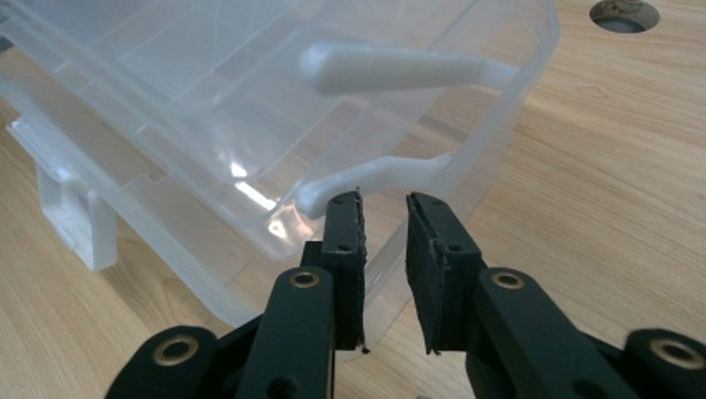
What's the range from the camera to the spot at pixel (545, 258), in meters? ~0.202 meters.
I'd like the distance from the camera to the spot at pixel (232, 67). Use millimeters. ~299 millimeters.
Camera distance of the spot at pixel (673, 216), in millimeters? ~204 millimeters.
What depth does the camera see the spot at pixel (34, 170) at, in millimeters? ~301 millimeters.
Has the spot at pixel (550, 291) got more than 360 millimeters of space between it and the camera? No.
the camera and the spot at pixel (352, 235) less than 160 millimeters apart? Yes.
